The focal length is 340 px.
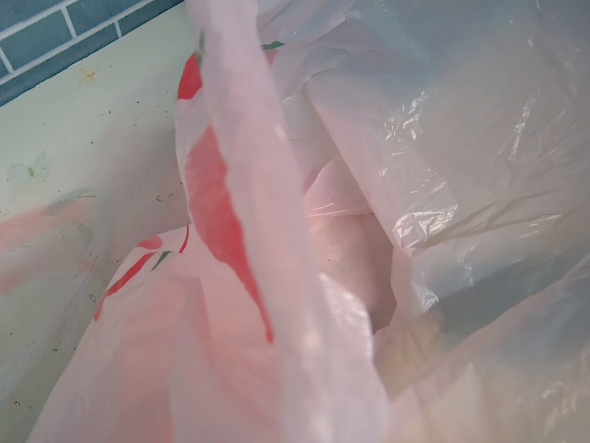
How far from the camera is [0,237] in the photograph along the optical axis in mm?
270

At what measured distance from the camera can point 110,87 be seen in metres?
0.385

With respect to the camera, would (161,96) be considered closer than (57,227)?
No

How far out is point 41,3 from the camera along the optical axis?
37.5cm

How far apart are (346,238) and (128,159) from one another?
229 millimetres

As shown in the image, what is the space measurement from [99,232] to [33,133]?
0.519ft

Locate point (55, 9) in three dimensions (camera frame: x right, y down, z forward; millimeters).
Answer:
(-294, -244, 391)

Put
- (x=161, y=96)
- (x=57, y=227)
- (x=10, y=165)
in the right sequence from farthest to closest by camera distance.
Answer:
(x=161, y=96) → (x=10, y=165) → (x=57, y=227)

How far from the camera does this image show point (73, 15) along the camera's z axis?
41.1cm

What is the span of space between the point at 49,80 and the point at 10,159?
120 mm

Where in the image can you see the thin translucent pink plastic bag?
(256,190)

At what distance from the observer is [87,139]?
0.341 metres

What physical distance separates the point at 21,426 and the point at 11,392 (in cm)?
2.6

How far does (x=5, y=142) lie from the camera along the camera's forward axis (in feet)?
1.073

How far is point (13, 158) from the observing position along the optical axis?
31.7 centimetres

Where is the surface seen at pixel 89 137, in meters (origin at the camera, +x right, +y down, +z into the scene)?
(-0.225, -0.086, 0.343)

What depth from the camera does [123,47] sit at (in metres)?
0.425

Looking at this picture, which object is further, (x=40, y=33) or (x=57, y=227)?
(x=40, y=33)
